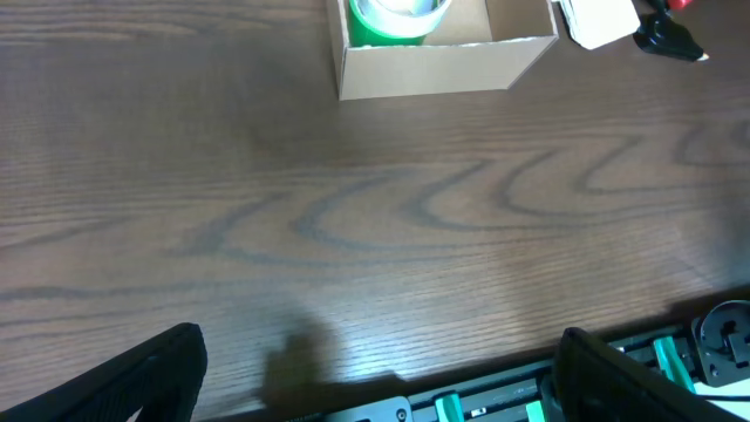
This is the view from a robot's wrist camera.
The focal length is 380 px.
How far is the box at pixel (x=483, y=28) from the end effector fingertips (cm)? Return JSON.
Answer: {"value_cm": 43.7}
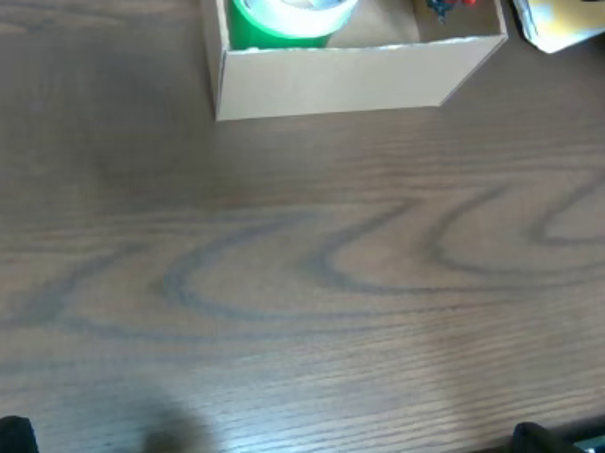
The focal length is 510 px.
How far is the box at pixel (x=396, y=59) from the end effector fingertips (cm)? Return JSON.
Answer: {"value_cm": 30.9}
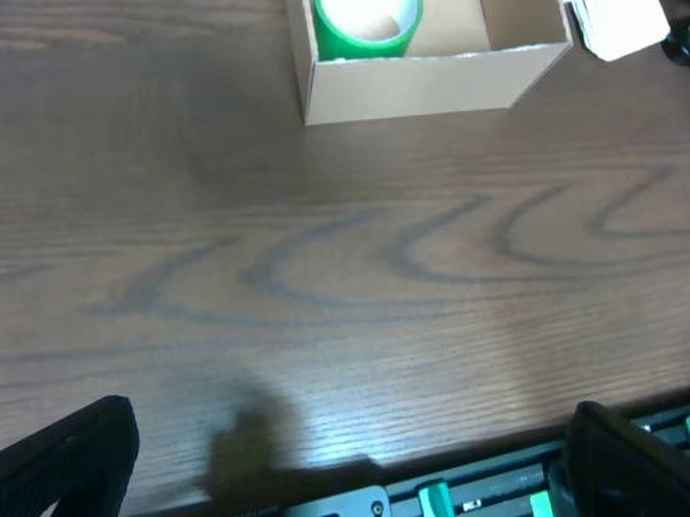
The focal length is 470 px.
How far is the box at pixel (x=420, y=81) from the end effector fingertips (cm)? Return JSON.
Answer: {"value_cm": 30.5}
